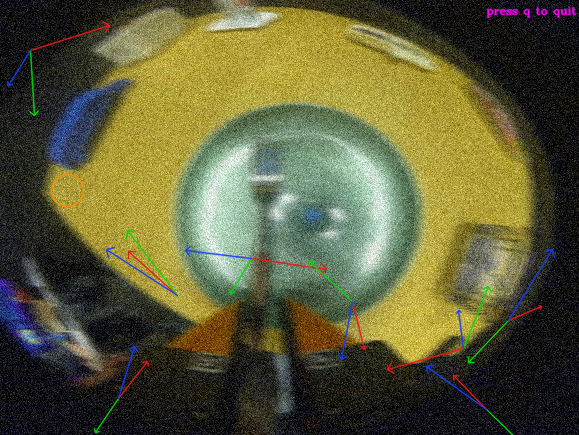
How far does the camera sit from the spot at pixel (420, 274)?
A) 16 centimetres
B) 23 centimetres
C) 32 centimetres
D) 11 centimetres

A)

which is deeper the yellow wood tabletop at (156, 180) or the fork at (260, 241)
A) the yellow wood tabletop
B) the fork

A)

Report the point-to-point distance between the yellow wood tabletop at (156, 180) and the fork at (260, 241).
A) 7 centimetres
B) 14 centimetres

B)

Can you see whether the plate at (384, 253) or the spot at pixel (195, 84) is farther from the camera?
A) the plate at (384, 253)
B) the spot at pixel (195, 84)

B)

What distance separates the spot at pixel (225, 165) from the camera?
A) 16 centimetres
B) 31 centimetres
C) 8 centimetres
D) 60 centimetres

A)

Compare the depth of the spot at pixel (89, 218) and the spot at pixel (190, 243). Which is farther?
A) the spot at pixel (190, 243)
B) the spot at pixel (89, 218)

B)

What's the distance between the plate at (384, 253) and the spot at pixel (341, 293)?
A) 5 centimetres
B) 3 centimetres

A)

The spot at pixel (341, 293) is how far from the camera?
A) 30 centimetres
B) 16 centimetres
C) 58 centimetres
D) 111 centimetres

B)

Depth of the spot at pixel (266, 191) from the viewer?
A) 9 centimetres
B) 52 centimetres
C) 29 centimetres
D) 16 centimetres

D)

